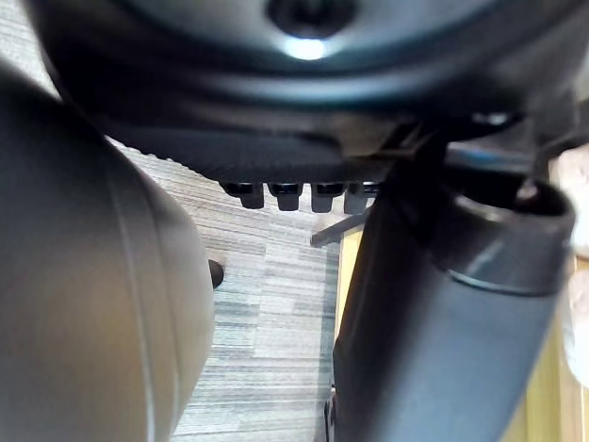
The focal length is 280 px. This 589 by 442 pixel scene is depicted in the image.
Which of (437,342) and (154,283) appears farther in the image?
(154,283)

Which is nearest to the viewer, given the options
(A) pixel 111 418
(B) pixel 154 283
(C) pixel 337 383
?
(C) pixel 337 383

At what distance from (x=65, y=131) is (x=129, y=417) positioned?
0.09m

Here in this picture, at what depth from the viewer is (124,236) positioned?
0.10 metres

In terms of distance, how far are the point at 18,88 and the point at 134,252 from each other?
5.6cm

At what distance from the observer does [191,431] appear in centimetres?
46.4

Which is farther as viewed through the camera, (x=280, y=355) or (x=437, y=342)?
(x=280, y=355)

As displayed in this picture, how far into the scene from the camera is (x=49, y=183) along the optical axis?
7.7 centimetres

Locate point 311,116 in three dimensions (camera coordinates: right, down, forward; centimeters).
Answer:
(0.3, -1.8, 4.9)

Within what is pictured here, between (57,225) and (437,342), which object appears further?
(57,225)

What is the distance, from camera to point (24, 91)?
7.8 cm

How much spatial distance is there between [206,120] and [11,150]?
0.179 feet

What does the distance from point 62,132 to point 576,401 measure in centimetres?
29.6

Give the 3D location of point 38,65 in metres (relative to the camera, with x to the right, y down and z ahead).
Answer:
(-0.427, -0.259, 0.495)

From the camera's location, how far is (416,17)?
0.04m

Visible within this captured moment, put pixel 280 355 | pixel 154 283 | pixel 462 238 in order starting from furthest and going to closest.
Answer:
pixel 280 355 > pixel 154 283 > pixel 462 238

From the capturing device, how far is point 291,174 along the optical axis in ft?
0.22

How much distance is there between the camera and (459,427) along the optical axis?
43mm

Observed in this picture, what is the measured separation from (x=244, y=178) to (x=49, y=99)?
6.3 cm

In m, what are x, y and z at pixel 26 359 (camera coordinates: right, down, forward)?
(-0.062, 0.032, 0.065)

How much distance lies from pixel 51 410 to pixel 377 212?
0.09 metres

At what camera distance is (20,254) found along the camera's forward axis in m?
0.07

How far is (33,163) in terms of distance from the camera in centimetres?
7.4
